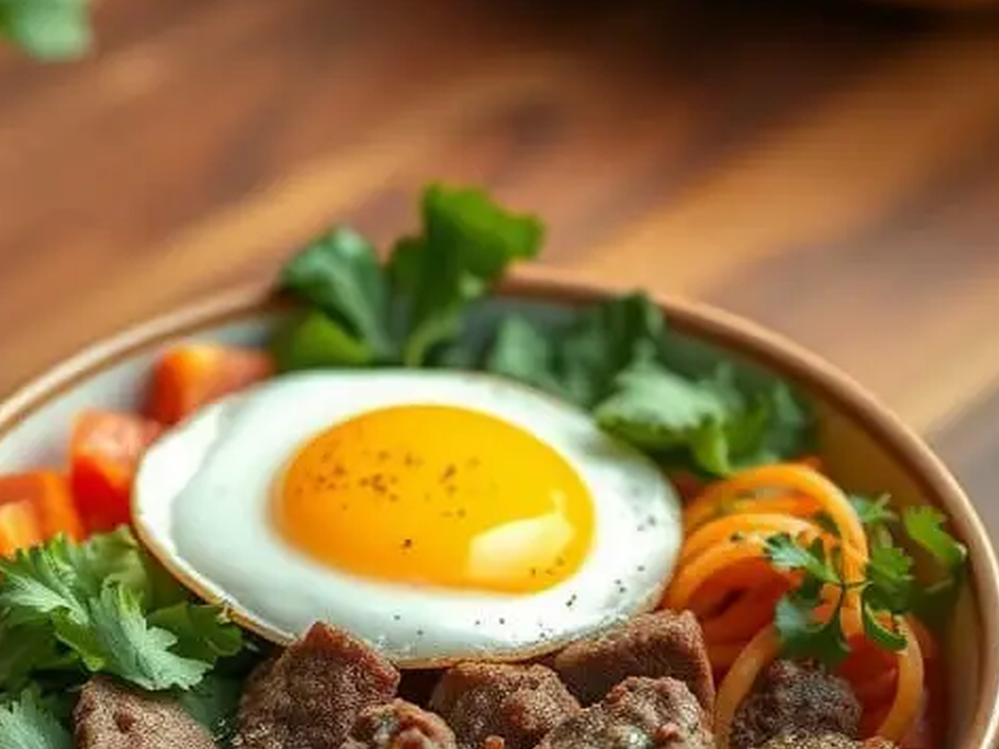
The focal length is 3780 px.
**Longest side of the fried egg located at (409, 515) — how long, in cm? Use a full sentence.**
Taking its longest dimension, the fried egg located at (409, 515) measures about 8.9 cm.

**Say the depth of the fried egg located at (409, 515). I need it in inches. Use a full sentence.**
Looking through the camera, the fried egg located at (409, 515) is about 24.1 in away.

